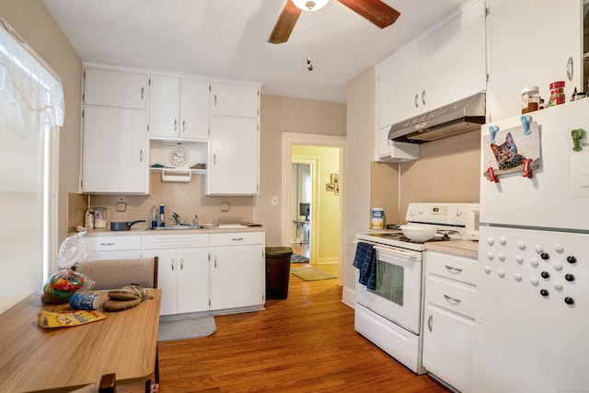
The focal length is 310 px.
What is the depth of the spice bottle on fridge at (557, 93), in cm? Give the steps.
Opposite edges: (557, 80), (557, 105)
Real size ~ 11.6 cm
Size in the image = 105 - 80 = 25 px
Depth = focal length * real size / size in the image = 310 * 11.6 / 25 = 143.8 cm
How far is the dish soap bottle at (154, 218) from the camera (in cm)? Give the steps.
Opposite edges: (154, 205), (154, 228)
Real size ~ 25.8 cm
Size in the image = 228 - 205 = 23 px
Depth = focal length * real size / size in the image = 310 * 25.8 / 23 = 347.7 cm
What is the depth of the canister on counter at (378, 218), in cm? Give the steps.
Opposite edges: (377, 207), (377, 229)
Real size ~ 21.7 cm
Size in the image = 229 - 207 = 22 px
Depth = focal length * real size / size in the image = 310 * 21.7 / 22 = 305.8 cm
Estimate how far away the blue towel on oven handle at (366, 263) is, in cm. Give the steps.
Opposite edges: (367, 242), (367, 288)
Real size ~ 37.2 cm
Size in the image = 288 - 242 = 46 px
Depth = focal length * real size / size in the image = 310 * 37.2 / 46 = 250.7 cm
